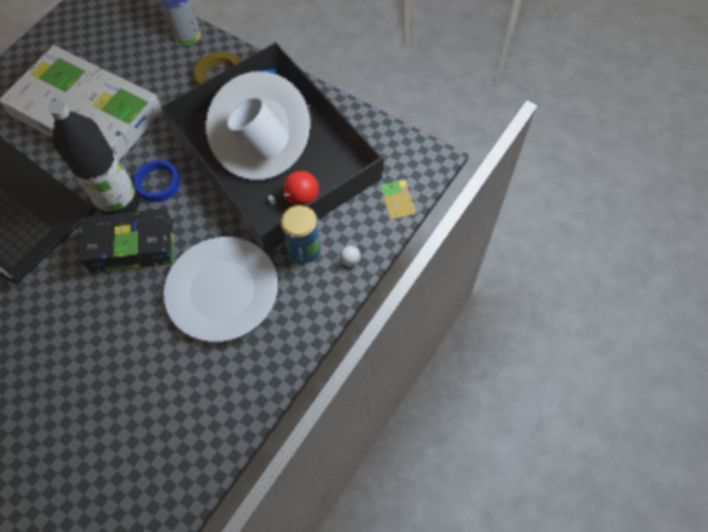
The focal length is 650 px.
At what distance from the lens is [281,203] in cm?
138.3

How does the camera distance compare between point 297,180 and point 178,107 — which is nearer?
point 297,180

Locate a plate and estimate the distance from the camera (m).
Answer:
[220, 288], 1.297 m

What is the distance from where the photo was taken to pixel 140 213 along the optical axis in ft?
4.31

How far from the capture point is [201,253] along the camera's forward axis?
52.07 inches

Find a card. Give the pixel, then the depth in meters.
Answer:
(398, 199), 1.383 meters

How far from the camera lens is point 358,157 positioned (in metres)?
1.43

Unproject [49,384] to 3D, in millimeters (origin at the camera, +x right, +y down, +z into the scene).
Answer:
(-578, 225, 1219)

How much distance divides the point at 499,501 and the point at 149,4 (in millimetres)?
1579

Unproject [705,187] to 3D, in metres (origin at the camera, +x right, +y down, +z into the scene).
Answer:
(1.138, -0.254, 2.166)

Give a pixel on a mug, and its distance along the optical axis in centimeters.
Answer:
(260,131), 129.9 centimeters

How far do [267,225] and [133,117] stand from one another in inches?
15.53

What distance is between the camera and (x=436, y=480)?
1772 millimetres

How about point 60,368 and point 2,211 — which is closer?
point 60,368

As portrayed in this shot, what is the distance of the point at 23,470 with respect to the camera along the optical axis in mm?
1149

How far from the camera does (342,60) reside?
2448mm

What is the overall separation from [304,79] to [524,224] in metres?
0.97

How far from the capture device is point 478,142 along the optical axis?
226.8cm

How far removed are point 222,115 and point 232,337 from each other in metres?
0.49

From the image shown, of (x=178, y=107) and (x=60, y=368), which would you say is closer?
(x=60, y=368)
